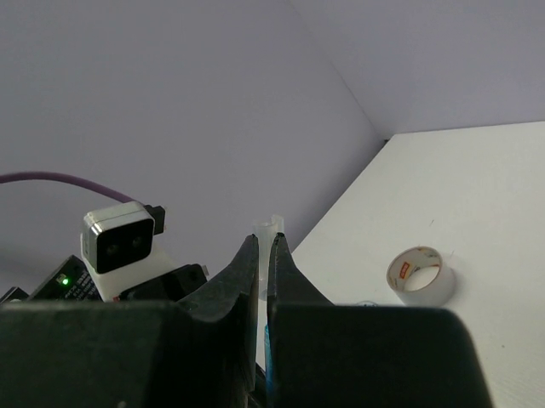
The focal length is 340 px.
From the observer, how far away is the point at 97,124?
0.647 meters

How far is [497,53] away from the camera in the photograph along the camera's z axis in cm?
55.0

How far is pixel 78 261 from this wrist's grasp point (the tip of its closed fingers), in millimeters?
217

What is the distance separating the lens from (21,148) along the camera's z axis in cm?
59.8

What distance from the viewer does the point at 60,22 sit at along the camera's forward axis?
0.604 meters

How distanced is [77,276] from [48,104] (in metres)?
0.487

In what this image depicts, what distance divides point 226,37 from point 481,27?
49.8 centimetres

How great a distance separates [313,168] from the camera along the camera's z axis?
34.46 inches

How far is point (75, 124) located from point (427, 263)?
0.675 metres

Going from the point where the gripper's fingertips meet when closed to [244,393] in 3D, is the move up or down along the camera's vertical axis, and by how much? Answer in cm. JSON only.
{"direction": "down", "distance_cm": 2.7}

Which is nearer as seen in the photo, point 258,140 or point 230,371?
point 230,371

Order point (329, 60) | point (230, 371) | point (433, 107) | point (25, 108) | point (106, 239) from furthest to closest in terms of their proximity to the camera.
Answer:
point (329, 60) → point (433, 107) → point (25, 108) → point (106, 239) → point (230, 371)

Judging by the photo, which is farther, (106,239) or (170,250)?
(170,250)

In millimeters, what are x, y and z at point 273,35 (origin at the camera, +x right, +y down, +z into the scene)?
(-14, -395, 789)

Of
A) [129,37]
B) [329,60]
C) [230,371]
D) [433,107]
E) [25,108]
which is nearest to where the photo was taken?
[230,371]

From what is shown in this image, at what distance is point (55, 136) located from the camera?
618 millimetres

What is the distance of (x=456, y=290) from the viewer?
46.5 cm

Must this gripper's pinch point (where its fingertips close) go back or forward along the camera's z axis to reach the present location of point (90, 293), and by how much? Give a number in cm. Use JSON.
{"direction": "forward", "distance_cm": 12.4}

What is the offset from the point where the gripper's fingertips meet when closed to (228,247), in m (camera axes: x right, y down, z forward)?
(-0.116, 0.091, 0.645)

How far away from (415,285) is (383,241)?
130mm

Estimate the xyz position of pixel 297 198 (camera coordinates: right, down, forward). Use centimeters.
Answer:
(4.6, -0.8, 86.3)

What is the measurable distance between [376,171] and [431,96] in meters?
0.210

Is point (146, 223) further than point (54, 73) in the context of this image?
No

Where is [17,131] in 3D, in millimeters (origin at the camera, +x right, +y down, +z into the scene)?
(-471, -126, 593)

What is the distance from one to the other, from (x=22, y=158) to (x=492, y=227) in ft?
2.638

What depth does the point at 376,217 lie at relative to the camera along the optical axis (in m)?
0.703

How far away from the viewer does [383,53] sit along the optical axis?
2.353 feet
